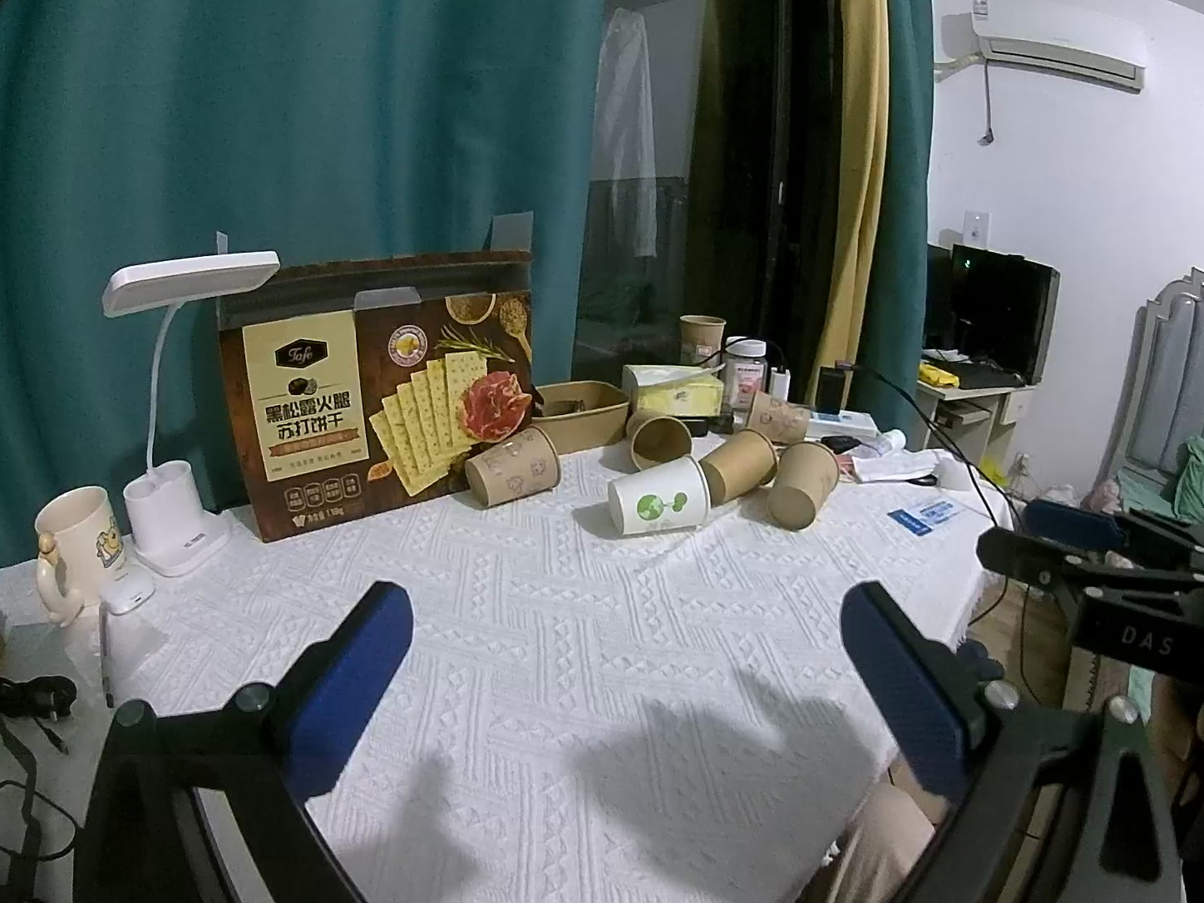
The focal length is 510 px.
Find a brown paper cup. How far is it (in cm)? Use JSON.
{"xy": [516, 468], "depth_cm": 51.4}
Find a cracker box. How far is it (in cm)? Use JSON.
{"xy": [369, 378], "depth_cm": 44.1}
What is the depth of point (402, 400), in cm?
47.2
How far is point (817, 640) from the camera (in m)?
0.358
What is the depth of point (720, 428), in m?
0.738
